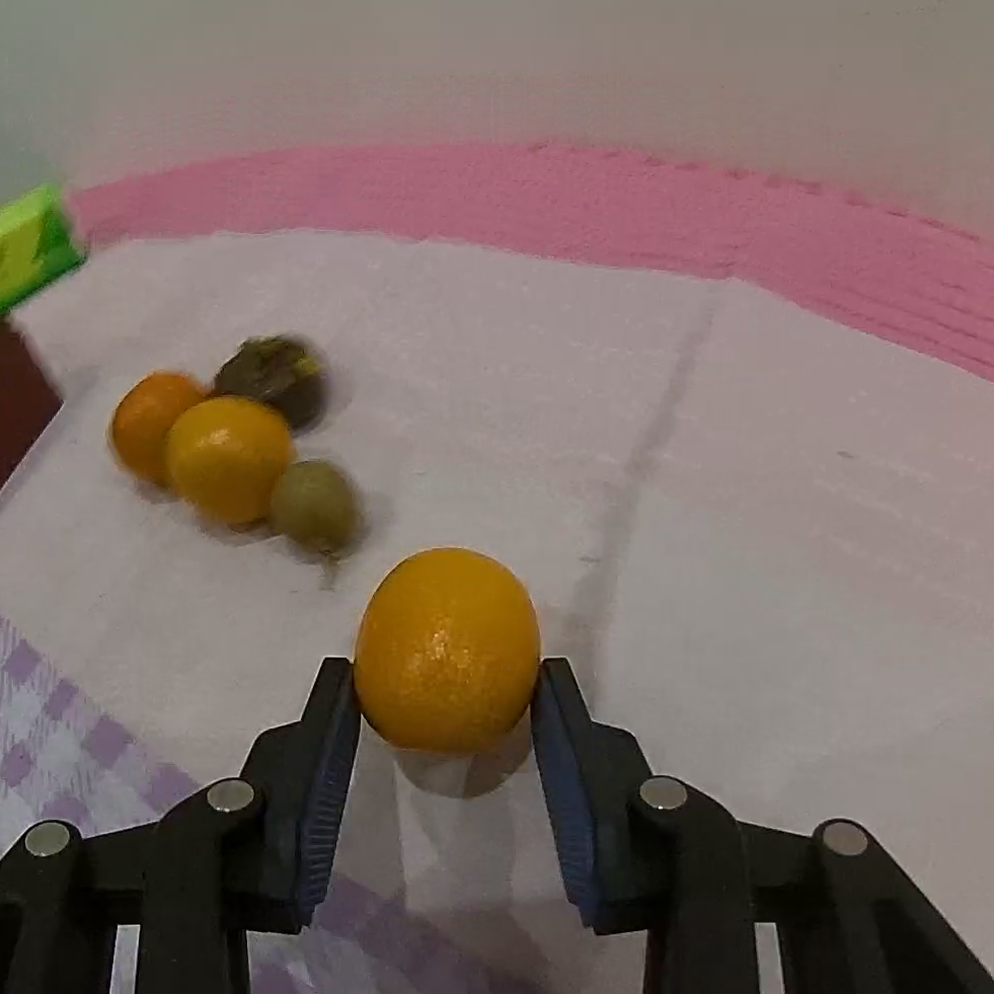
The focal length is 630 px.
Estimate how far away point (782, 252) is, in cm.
23.9
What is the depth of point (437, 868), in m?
0.116
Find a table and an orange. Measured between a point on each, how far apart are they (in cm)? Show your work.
Table: pixel (854, 539), depth ≈ 14.6 cm
Orange: pixel (446, 647), depth ≈ 10.3 cm
Difference across the image ≈ 11.5 cm
Depth difference = 14.6 - 10.3 = 4.3 cm
Straight-line distance = √(difference across the image² + depth difference²) = √(11.5² + 4.3²) = 12.3 cm
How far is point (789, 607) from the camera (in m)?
0.138
